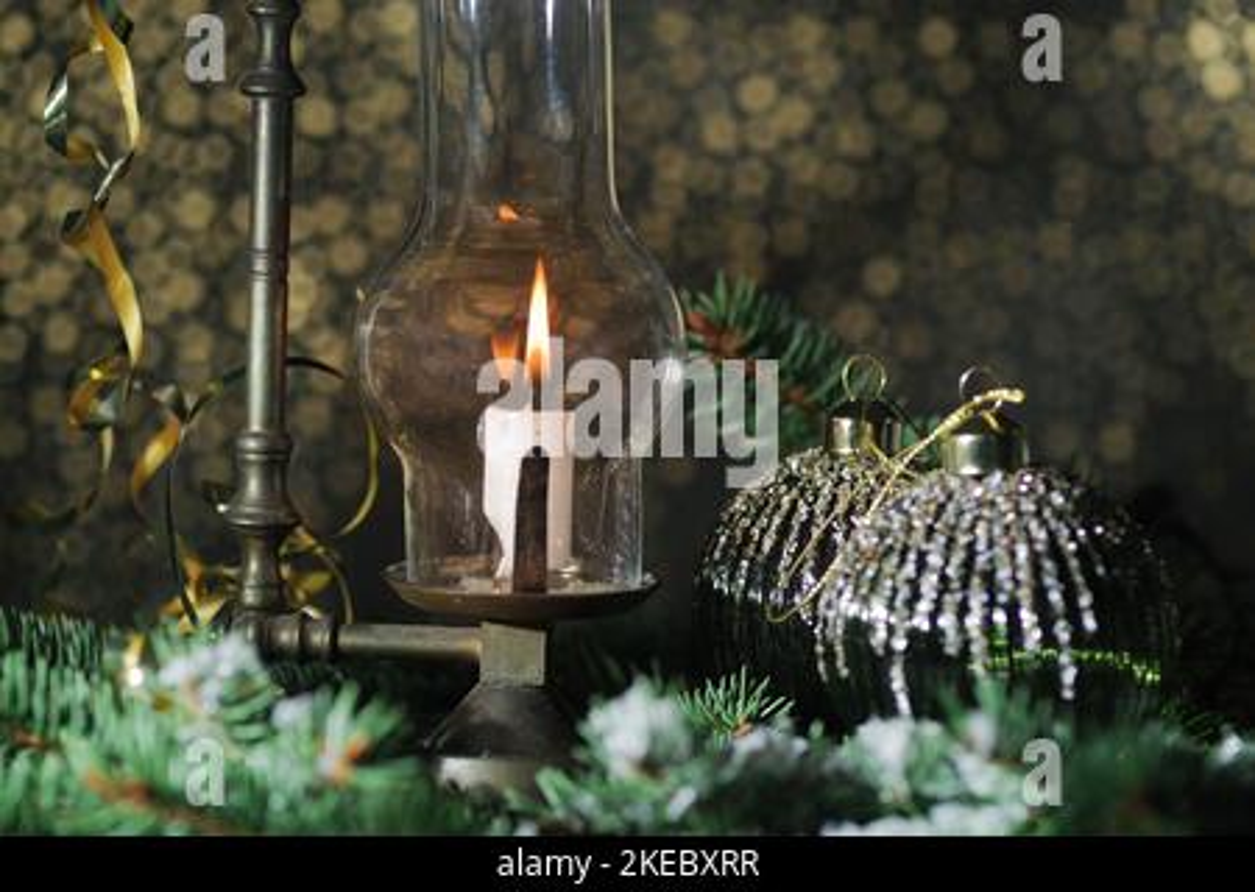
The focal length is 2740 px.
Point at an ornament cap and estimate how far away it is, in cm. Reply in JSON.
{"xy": [863, 411], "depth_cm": 67.3}
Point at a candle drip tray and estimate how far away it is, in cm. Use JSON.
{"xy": [517, 600], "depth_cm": 59.3}
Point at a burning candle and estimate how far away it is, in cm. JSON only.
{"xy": [522, 441], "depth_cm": 61.8}
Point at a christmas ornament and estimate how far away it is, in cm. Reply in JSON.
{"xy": [994, 583], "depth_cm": 61.2}
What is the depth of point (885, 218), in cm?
81.8
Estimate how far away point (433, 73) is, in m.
0.686
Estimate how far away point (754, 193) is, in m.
0.823
